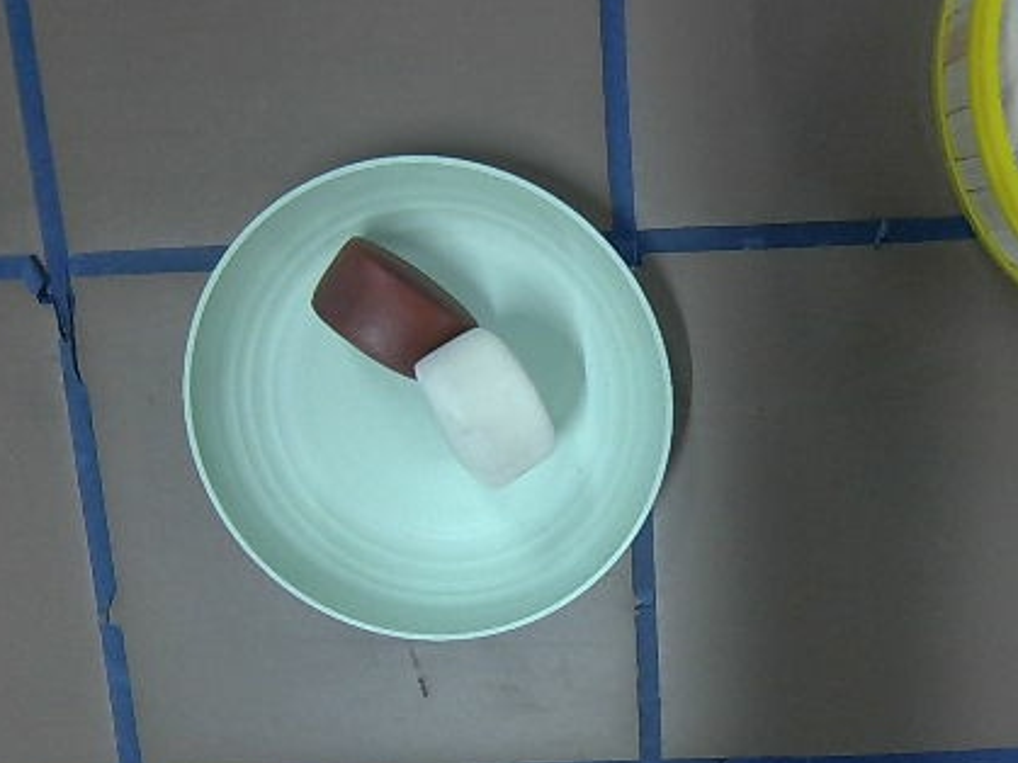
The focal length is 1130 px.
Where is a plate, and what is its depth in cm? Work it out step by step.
Position in the image: (334, 540)
Edges: (183, 398), (671, 398)
Size in pixels = 671 - 183 = 488 px
True size ~ 19.8 cm
Depth = focal length * true size / size in pixels = 1130 * 19.8 / 488 = 45.8 cm
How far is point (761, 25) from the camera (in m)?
0.451
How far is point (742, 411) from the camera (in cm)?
48.5
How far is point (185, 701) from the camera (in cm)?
51.5
